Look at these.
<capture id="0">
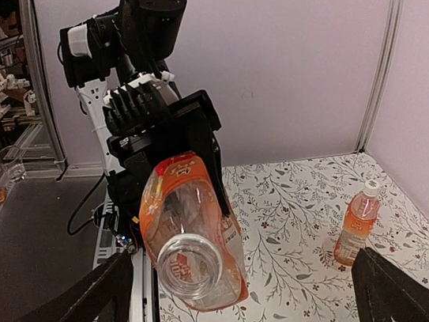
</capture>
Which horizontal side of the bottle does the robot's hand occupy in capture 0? left
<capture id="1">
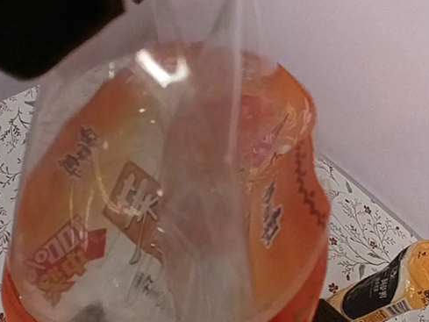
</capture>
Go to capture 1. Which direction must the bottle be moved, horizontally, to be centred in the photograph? left
